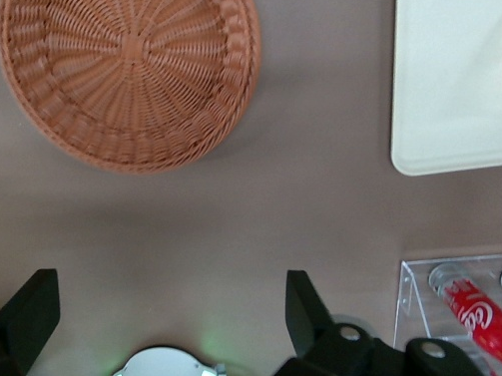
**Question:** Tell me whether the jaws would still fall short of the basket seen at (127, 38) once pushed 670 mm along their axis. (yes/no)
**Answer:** no

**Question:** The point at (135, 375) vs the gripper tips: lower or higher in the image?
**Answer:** In the image, the point at (135, 375) appears lower than the gripper tips.

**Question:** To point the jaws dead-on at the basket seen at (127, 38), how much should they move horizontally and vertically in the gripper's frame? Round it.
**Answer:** The gripper should go 8 cm left and 14 cm up.

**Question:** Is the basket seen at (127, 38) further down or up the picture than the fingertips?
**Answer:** The basket seen at (127, 38) is further up in the picture.

